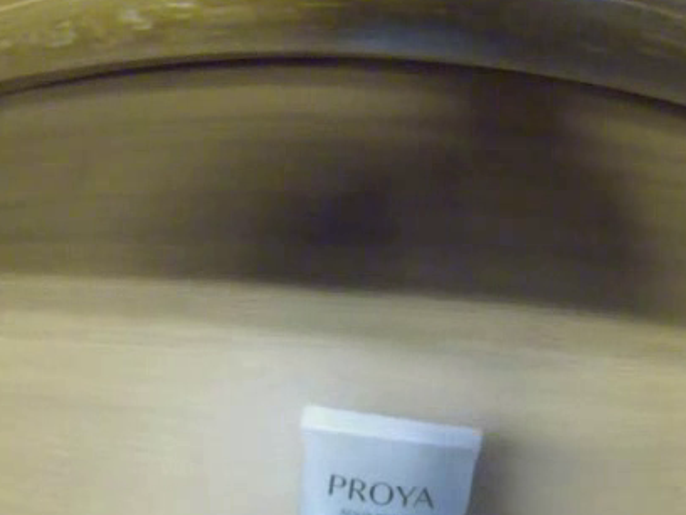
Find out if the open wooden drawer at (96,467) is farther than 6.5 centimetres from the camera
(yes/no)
Yes.

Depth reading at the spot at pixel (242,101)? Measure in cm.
Around 20.4 centimetres.

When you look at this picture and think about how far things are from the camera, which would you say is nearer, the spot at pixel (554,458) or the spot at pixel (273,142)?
The spot at pixel (554,458).

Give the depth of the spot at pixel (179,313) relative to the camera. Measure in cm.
Around 16.1 centimetres.

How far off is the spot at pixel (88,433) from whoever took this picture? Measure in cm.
Around 14.3 centimetres.

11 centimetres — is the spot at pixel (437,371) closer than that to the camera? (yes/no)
No.

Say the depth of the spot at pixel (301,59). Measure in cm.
Around 21.5 centimetres.

